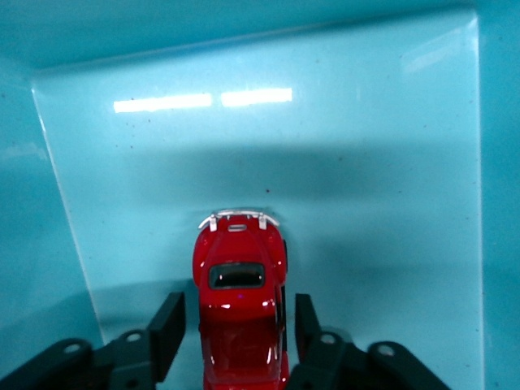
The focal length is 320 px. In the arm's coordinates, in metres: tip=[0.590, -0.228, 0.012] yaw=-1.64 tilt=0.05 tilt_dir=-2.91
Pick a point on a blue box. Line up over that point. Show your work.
Blue box: pixel (243, 137)
Spot straight below the gripper: (241, 310)
Offset right in the image ≈ 0.003 m
Offset up in the image ≈ 0.089 m
Image right, in the arm's axes = (cos(yaw), sin(yaw)) = (cos(-1.64), sin(-1.64)) = (-0.069, -0.998)
Image up, in the arm's axes = (-sin(yaw), cos(yaw)) = (0.998, -0.069)
Move = offset right × image right + offset up × image up = 0.003 × (-0.069, -0.998) + 0.089 × (0.998, -0.069) = (0.089, -0.009) m
Target = tip + move = (0.590, -0.228) + (0.089, -0.009) = (0.679, -0.237) m
Length of the move = √(0.089² + (-0.009)²) = 0.089 m
Lined up already (within 0.02 m)? 0.089 ≥ 0.02, so no
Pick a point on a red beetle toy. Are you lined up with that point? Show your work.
Red beetle toy: pixel (238, 265)
Spot straight below the gripper: (241, 310)
Offset right in the image ≈ 0.000 m
Offset up in the image ≈ 0.033 m
Image right, in the arm's axes = (cos(yaw), sin(yaw)) = (cos(-1.64), sin(-1.64)) = (-0.069, -0.998)
Image up, in the arm's axes = (-sin(yaw), cos(yaw)) = (0.998, -0.069)
Move = offset right × image right + offset up × image up = 0.000 × (-0.069, -0.998) + 0.033 × (0.998, -0.069) = (0.033, -0.002) m
Target = tip + move = (0.590, -0.228) + (0.033, -0.002) = (0.623, -0.230) m
Length of the move = √(0.033² + (-0.002)²) = 0.033 m
Lined up (within 0.02 m)? 0.033 ≥ 0.02, so no
